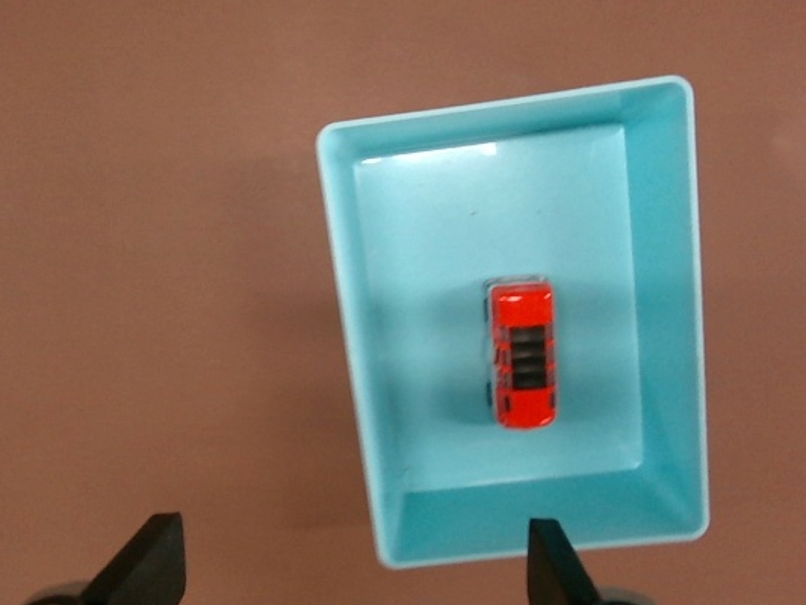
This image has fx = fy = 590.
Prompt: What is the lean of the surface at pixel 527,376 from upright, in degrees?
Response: 88

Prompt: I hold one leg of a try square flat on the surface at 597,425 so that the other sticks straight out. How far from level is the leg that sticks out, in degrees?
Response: 89

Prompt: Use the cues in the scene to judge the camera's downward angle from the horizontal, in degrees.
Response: 82

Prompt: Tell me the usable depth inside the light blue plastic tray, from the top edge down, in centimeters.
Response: 9.9

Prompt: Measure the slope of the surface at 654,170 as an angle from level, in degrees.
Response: 86

